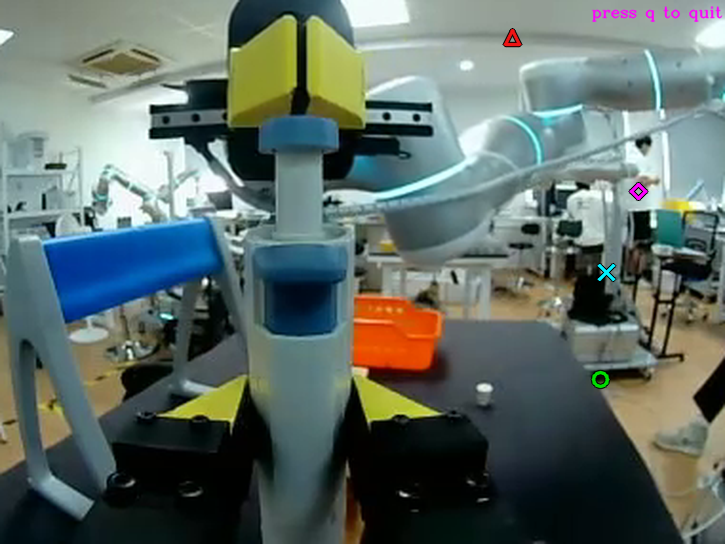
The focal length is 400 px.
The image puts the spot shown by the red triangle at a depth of 11.0 ft.
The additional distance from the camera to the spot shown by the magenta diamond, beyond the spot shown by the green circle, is 5.6 ft.
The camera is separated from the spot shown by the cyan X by 7.8 ft.
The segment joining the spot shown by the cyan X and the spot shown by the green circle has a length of 2.4 ft.
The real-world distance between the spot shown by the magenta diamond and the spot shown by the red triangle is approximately 7.2 ft.
